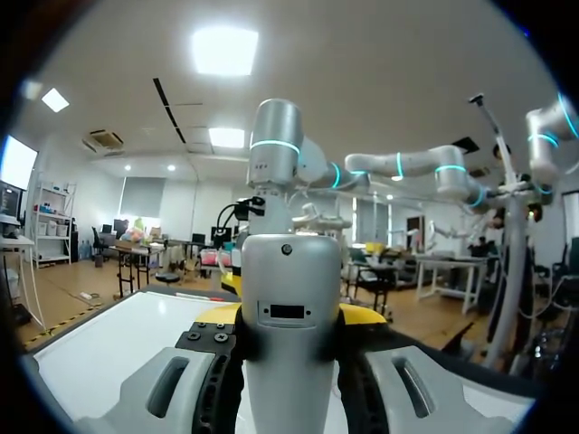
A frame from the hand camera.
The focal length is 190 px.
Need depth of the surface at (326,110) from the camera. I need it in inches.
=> 87.7 in
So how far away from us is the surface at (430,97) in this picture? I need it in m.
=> 1.475 m
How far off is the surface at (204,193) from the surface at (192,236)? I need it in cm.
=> 114.0 cm
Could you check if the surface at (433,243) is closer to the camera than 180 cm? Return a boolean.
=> false
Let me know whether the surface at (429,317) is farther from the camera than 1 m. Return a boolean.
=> true
